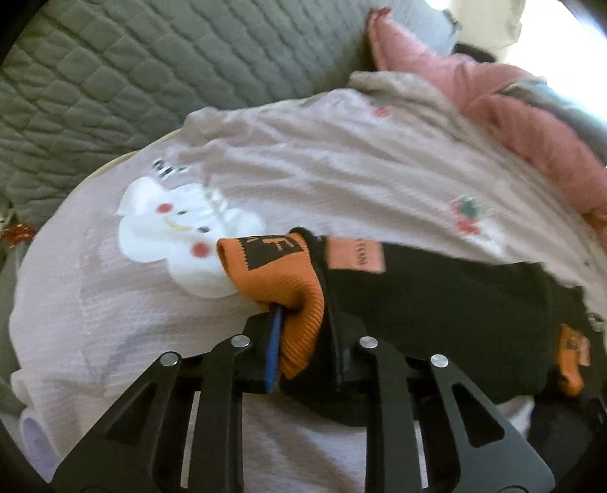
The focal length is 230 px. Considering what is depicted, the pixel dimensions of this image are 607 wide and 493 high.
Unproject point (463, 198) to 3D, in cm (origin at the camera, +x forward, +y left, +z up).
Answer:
(23.7, -19.8, 5.5)

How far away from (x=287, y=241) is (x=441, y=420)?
0.11 metres

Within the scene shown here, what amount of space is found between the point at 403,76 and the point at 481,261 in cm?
42.1

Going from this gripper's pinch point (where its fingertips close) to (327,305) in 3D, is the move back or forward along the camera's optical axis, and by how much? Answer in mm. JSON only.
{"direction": "back", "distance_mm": 32}

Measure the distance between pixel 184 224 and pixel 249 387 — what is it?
12.9 centimetres

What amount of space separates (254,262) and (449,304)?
135mm

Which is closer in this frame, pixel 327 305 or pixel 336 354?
pixel 336 354

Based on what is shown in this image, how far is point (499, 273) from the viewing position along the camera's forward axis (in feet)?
0.54

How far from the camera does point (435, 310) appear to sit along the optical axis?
135mm

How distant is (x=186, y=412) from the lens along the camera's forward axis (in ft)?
0.18

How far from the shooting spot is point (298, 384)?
96 millimetres

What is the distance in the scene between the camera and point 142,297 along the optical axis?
112 mm

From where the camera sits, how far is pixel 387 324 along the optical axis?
5.06 inches

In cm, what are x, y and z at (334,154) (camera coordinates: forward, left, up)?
(24.1, -3.3, 9.5)

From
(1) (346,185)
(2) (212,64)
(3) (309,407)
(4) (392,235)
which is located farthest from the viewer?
(2) (212,64)

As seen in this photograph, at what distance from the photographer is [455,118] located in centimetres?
36.8

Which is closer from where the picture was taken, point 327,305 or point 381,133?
point 327,305

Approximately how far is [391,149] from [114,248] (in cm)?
30.2

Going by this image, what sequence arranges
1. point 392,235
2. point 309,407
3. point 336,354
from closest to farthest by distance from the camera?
point 336,354, point 309,407, point 392,235

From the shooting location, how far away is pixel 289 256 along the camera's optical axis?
0.12m

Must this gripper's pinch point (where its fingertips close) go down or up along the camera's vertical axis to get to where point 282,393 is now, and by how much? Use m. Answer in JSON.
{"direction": "down", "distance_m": 0.043}

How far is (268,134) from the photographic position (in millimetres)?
240

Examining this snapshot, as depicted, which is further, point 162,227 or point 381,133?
point 381,133

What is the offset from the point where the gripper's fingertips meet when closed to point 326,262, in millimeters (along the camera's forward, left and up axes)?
(20, -15, 21)

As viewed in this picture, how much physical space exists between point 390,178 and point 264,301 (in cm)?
19.5

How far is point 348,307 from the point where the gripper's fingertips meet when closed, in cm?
2.7

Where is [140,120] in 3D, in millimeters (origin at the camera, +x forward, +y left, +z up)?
(229, 223, 167)
